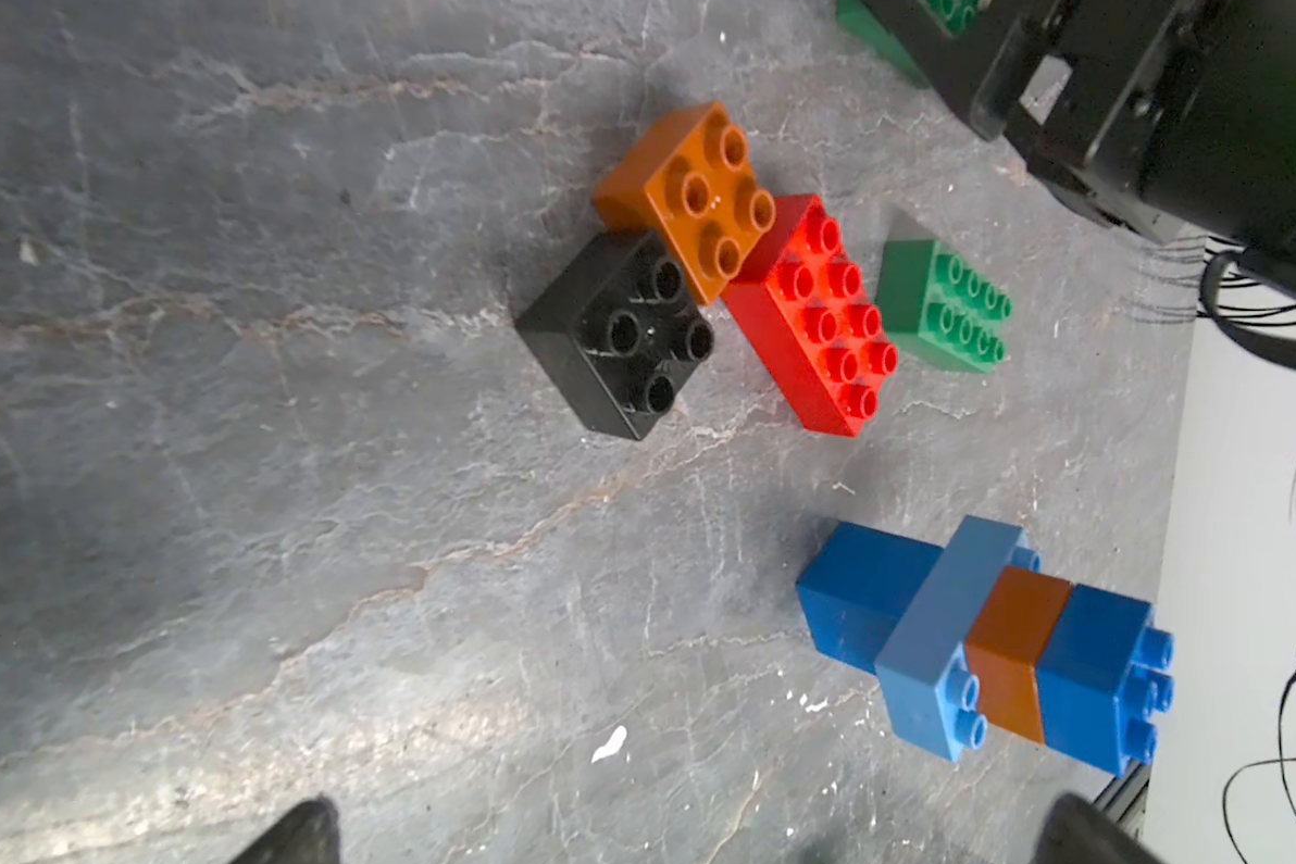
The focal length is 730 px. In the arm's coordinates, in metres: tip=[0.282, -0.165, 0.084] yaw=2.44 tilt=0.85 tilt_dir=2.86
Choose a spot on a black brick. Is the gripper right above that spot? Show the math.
Black brick: pixel (619, 334)
Where the gripper would land: (409, 638)
Offset right in the image ~ 0.039 m
Offset up in the image ~ 0.056 m
Image right, in the arm's axes = (cos(yaw), sin(yaw)) = (cos(2.44), sin(2.44)) = (-0.764, 0.645)
Image up, in the arm's axes = (-sin(yaw), cos(yaw)) = (-0.645, -0.764)
Move = offset right * image right + offset up * image up = 0.039 * (-0.764, 0.645) + 0.056 * (-0.645, -0.764) = (-0.066, -0.018) m
Target = tip + move = (0.282, -0.165) + (-0.066, -0.018) = (0.216, -0.183) m
Length of the move = sqrt((-0.066)**2 + (-0.018)**2) = 0.068 m
Lined up (within 0.02 m)? 0.068 >= 0.02, so no
